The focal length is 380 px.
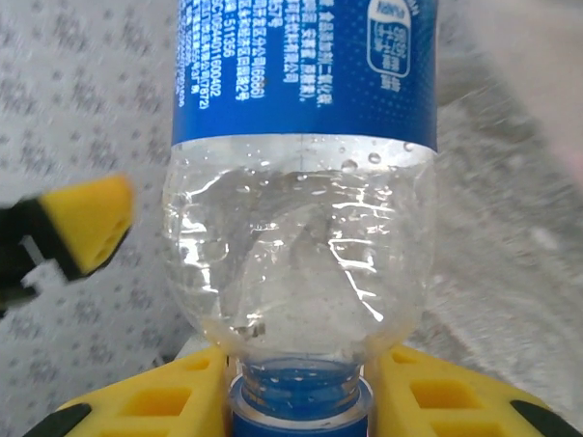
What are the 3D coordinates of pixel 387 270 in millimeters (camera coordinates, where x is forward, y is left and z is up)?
(72, -18, -10)

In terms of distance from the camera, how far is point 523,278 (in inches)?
14.60

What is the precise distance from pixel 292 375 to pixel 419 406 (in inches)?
0.87

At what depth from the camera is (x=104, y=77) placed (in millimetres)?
564

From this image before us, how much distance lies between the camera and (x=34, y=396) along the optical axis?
0.622 m

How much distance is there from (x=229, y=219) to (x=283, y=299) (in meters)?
0.018

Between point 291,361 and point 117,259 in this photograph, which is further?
point 117,259

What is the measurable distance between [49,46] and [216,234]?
601 mm

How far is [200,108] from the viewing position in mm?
69

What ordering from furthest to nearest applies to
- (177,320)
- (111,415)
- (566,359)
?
(177,320) > (566,359) > (111,415)

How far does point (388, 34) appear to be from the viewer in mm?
67

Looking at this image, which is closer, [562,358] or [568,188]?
[562,358]

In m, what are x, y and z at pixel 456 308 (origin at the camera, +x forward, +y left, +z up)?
(0.399, -0.176, -0.096)

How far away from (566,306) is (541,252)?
0.196 ft

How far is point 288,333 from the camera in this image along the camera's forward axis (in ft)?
0.222

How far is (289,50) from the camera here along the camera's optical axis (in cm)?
6.4

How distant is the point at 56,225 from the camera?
9.29 inches

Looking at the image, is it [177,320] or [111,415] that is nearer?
[111,415]

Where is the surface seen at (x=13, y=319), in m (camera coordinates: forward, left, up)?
(0.579, 0.428, -0.156)

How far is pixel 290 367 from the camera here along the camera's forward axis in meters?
0.067

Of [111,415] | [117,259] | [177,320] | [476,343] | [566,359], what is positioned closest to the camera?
[111,415]

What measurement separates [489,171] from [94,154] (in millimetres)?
566

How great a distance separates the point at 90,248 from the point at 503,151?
0.463 meters
